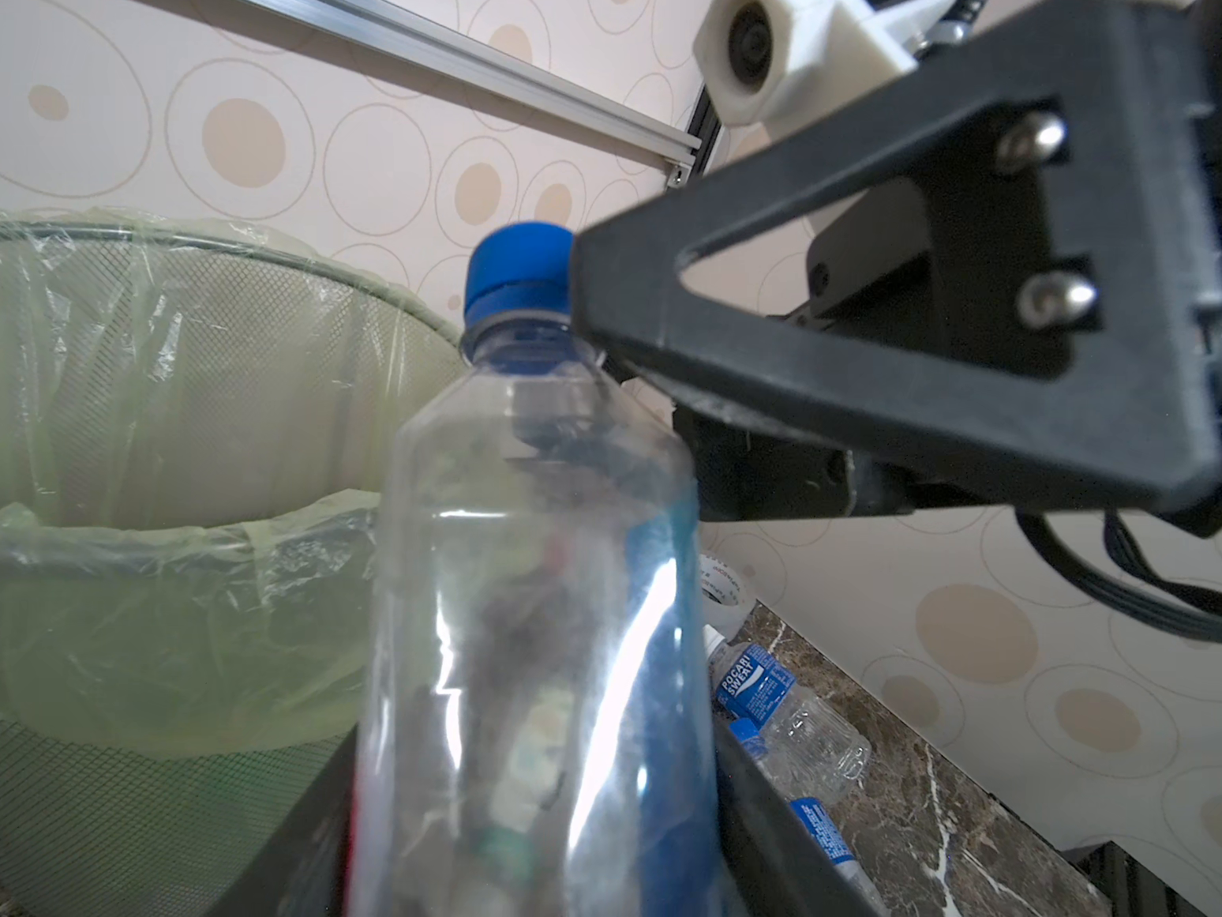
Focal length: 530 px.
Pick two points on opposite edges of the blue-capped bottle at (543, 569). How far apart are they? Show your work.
Real size ≈ 4.7 cm
Opposite edges: (376, 569), (698, 569)
Size in the image = 698 - 376 = 322 px
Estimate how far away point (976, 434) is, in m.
0.06
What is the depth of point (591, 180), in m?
0.65
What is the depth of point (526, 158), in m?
0.57
